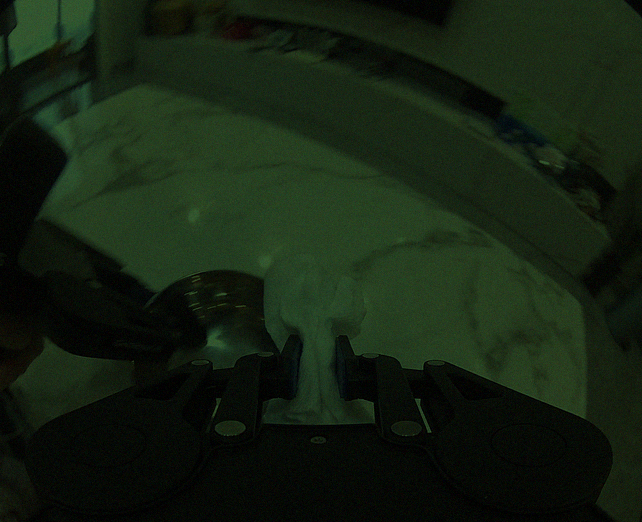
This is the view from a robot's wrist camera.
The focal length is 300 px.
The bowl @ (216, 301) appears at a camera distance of 229 millimetres.
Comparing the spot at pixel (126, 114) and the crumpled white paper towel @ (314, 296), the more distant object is the spot at pixel (126, 114).
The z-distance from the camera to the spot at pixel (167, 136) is 455 millimetres.
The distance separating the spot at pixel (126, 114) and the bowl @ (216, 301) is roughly 568 millimetres.
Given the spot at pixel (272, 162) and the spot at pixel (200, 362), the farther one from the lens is the spot at pixel (272, 162).
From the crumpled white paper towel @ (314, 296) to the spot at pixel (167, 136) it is 482 millimetres.
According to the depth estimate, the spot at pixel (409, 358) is 292 millimetres from the camera.
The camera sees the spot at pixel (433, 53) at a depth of 1119 millimetres.
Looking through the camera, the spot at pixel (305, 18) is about 1275 millimetres away.
